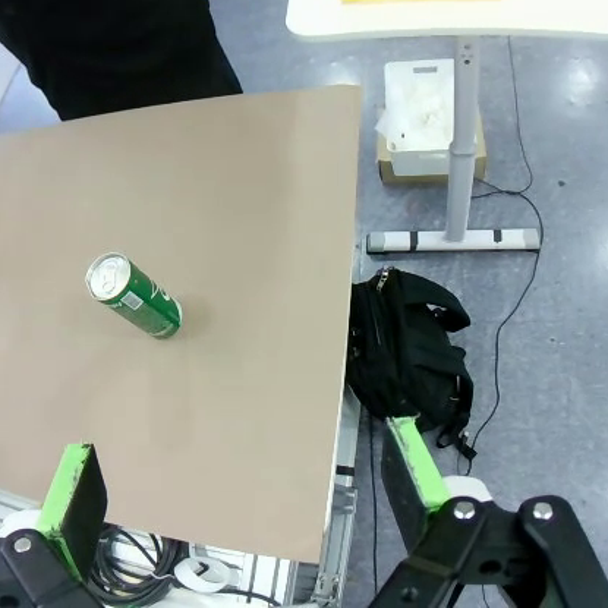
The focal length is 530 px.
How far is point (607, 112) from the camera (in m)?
1.505
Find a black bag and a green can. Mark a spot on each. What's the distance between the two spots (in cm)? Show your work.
Black bag: pixel (408, 372), depth ~ 104.9 cm
Green can: pixel (117, 284), depth ~ 51.8 cm
Gap in the image plane ~ 50.5 cm
Depth gap = 104.9 - 51.8 = 53.1 cm
Straight-line distance = sqrt(gap in the image plane**2 + depth gap**2) = sqrt(50.5**2 + 53.1**2) = 73.3 cm
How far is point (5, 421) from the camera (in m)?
0.649
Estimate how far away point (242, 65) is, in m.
2.090
